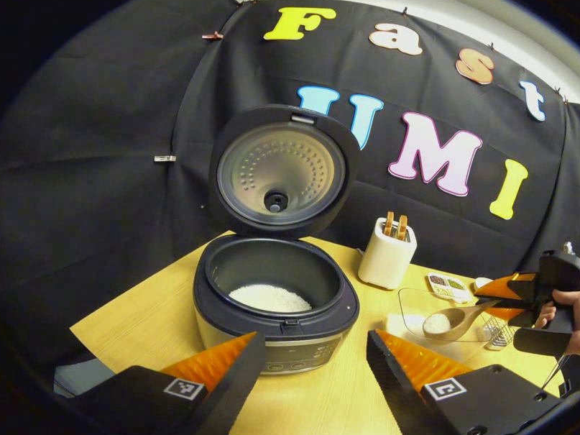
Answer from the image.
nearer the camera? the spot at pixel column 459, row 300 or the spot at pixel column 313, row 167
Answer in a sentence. Looking at the spot at pixel column 459, row 300 and the spot at pixel column 313, row 167, what sits nearer the lens is the spot at pixel column 313, row 167.
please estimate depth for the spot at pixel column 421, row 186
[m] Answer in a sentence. Looking through the camera, the spot at pixel column 421, row 186 is about 0.736 m away.
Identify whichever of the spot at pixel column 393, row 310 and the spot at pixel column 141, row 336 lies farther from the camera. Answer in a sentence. Of the spot at pixel column 393, row 310 and the spot at pixel column 141, row 336, the one sitting further away is the spot at pixel column 393, row 310.
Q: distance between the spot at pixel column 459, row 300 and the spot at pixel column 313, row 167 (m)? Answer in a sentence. From the spot at pixel column 459, row 300 to the spot at pixel column 313, row 167 it is 0.607 m.
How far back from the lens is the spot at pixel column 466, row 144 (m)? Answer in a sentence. The camera's distance to the spot at pixel column 466, row 144 comes out to 0.655 m.
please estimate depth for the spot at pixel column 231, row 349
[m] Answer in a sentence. In this image, the depth of the spot at pixel column 231, row 349 is roughly 0.112 m.
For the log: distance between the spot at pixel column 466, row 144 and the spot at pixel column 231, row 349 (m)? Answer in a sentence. Measured in 3D, the distance from the spot at pixel column 466, row 144 to the spot at pixel column 231, row 349 is 0.984 m.
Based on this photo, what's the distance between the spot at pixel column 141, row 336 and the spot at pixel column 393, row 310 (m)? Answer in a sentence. Measured in 3D, the distance from the spot at pixel column 141, row 336 to the spot at pixel column 393, row 310 is 0.544 m.
